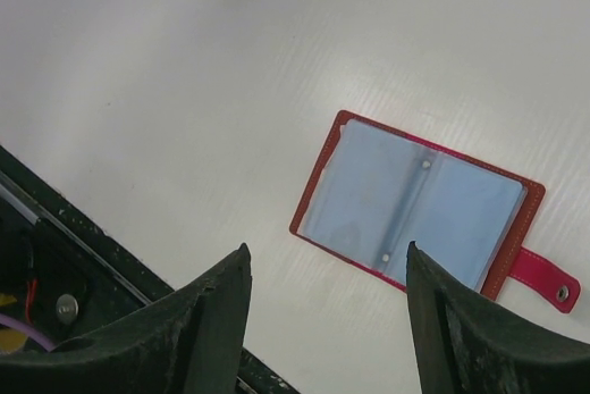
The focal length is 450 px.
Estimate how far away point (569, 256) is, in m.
0.28
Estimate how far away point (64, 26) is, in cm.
47.1
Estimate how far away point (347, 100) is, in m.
0.34
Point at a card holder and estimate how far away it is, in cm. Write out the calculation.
Position in the image: (386, 189)
Edges: (311, 176), (555, 267)
Span in pixels = sqrt((555 - 311)^2 + (267 - 176)^2) = 260 px
Physical span ≈ 18.2 cm
Depth = focal length * physical span / span in pixels = 450 * 18.2 / 260 = 31.5 cm
